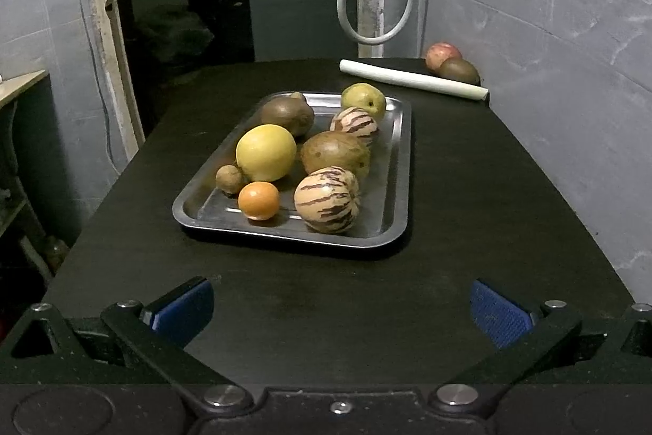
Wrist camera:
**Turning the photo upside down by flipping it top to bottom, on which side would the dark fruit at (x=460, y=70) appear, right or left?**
right

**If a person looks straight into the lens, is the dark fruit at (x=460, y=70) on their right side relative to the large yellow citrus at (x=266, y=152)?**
no

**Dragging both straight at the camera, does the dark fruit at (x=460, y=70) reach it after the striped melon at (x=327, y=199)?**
yes

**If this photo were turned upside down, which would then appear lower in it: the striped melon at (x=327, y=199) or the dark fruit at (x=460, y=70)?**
the dark fruit

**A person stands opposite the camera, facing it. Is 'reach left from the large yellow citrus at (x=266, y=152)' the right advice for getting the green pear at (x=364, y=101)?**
yes

